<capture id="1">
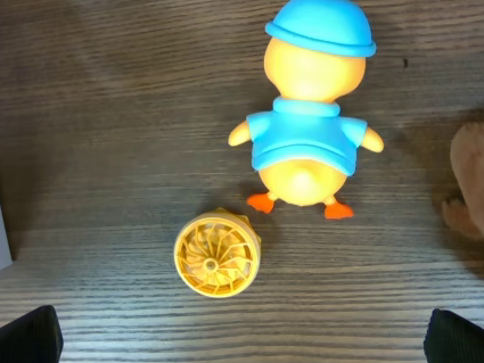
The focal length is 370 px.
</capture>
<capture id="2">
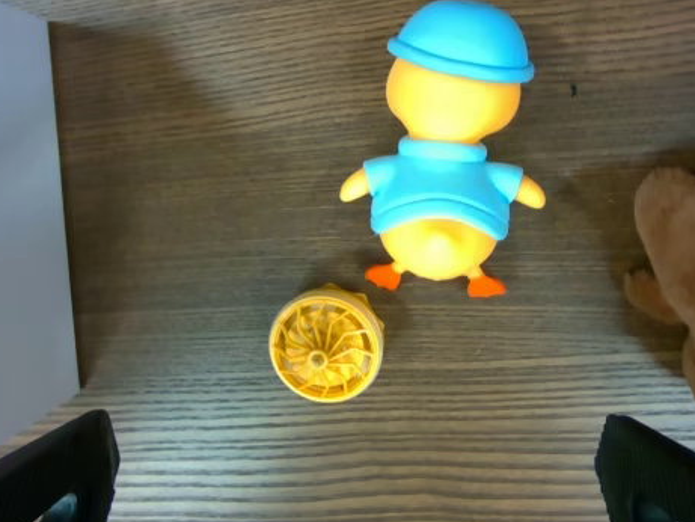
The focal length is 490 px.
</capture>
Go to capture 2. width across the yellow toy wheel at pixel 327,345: 0.05 m
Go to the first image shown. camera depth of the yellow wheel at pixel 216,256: 0.22 m
